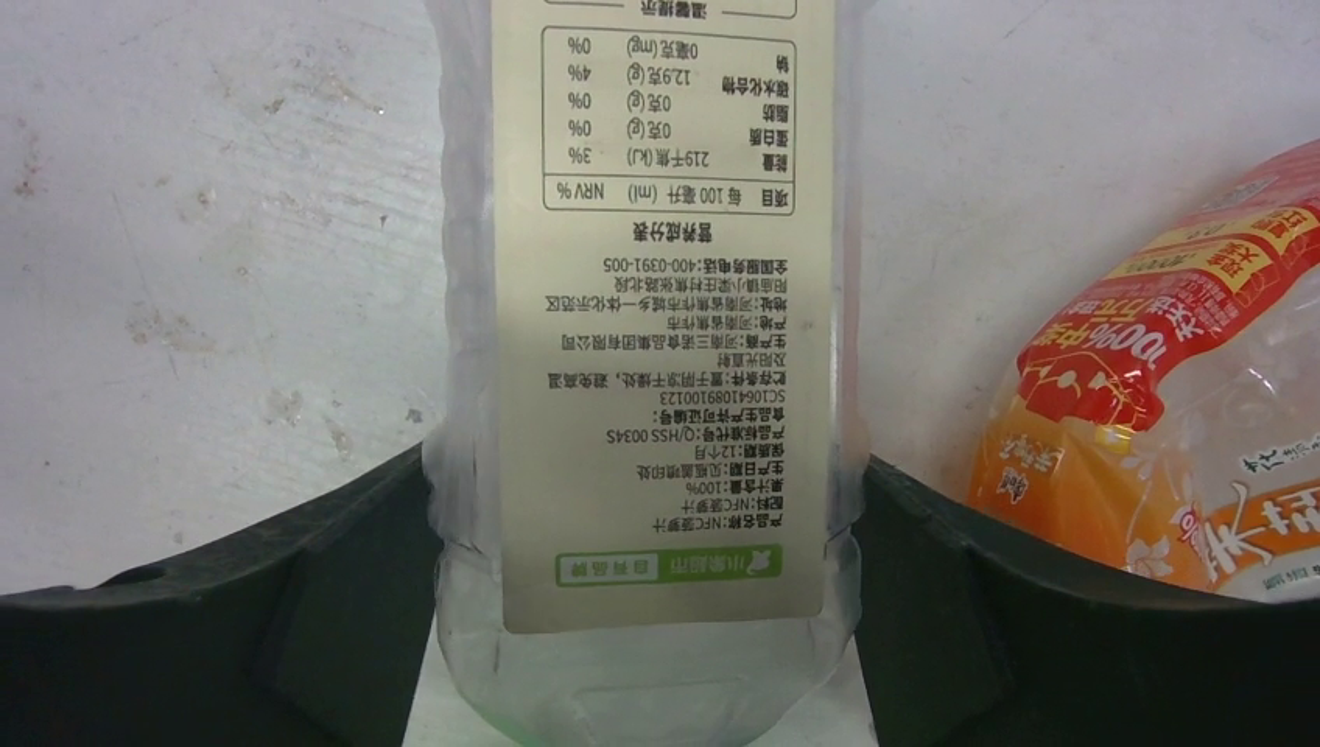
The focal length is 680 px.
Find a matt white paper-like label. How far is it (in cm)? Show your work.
Pixel: (667, 97)
Opposite edges: (498, 316), (832, 316)
Size in the image = 832 − 498 = 334 px
True size ≈ 5.0 cm
Distance = focal length × true size ÷ size in the image = 680 × 5.0 ÷ 334 = 10.2 cm
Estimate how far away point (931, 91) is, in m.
0.185
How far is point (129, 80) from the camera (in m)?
0.166
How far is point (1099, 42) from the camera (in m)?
0.189
